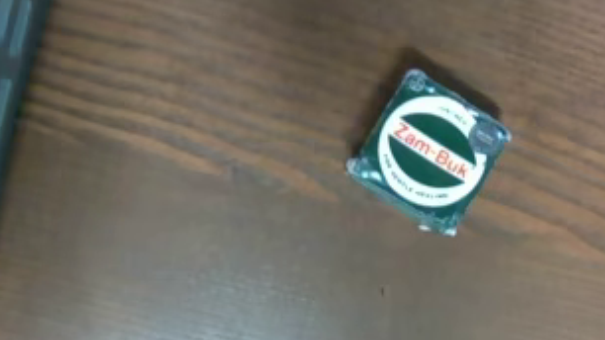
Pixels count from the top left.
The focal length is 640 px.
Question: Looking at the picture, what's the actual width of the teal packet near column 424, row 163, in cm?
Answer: 6.0 centimeters

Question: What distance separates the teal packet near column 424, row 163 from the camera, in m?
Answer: 0.323 meters

